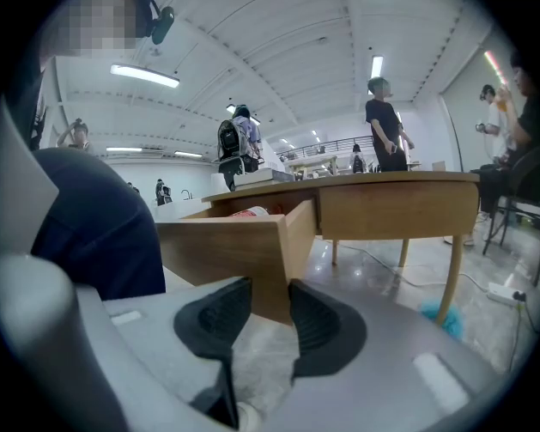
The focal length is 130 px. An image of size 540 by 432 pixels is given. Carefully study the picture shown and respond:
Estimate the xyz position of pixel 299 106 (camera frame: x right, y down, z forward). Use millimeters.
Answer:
(822, -3114, 2946)

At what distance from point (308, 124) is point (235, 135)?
3.685 metres

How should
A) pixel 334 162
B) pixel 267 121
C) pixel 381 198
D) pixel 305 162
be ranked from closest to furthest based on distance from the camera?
pixel 381 198
pixel 334 162
pixel 305 162
pixel 267 121

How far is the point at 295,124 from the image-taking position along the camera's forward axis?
143.71 inches

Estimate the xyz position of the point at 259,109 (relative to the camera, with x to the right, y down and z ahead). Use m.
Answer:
(-0.295, -2.973, 2.991)

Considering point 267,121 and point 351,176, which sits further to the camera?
point 267,121

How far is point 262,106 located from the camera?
9.456ft

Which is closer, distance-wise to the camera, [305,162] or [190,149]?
[305,162]

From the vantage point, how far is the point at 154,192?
12.815 feet

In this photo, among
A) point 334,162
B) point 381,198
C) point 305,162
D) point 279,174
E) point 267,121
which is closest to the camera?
point 381,198

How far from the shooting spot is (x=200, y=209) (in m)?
2.450

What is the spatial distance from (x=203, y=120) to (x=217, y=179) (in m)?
3.840

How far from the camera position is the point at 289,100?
8.883 ft

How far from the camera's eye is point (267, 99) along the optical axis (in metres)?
2.590

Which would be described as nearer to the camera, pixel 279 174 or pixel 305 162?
pixel 279 174

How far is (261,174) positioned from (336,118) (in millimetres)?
4439

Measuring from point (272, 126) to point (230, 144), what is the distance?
376.8 centimetres

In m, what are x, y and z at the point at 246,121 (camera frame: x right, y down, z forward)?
(-0.258, -1.040, 1.223)

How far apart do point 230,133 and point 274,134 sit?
373.2 cm

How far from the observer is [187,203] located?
2190 mm

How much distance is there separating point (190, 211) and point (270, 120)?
321.0 centimetres

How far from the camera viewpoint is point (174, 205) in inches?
77.63

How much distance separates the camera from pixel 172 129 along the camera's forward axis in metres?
2.932
